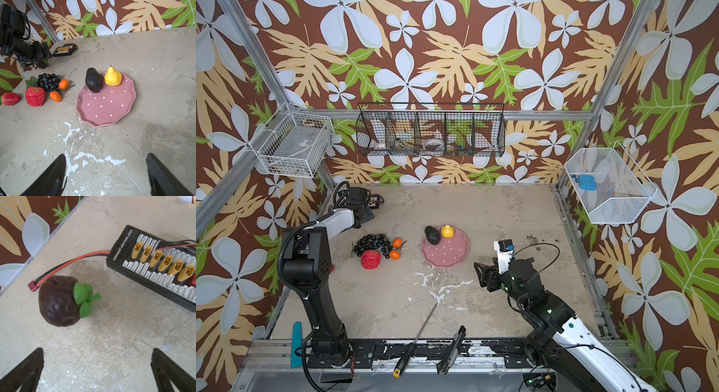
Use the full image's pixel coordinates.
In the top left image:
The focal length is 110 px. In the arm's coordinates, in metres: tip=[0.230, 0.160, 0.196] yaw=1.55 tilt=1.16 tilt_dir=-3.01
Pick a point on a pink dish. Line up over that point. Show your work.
Pink dish: pixel (106, 108)
Spot straight below the gripper: (133, 177)
Error right in the picture ≈ -0.051 m
Error up in the picture ≈ 0.164 m
Picture right, in the arm's axes = (cos(yaw), sin(yaw)) = (cos(1.55), sin(1.55)) = (0.021, 1.000)
Picture up, in the arm's axes = (-sin(yaw), cos(yaw)) = (-1.000, 0.021)
Move = error right × picture right + error up × picture up = -0.051 × (0.021, 1.000) + 0.164 × (-1.000, 0.021) = (-0.165, -0.048) m
Goal = tip + move = (0.230, 0.160) + (-0.165, -0.048) = (0.065, 0.112) m
Distance to move = √((-0.165)² + (-0.048)²) = 0.172 m
Lined up to begin with (within 0.02 m)? 0.172 ≥ 0.02, so no
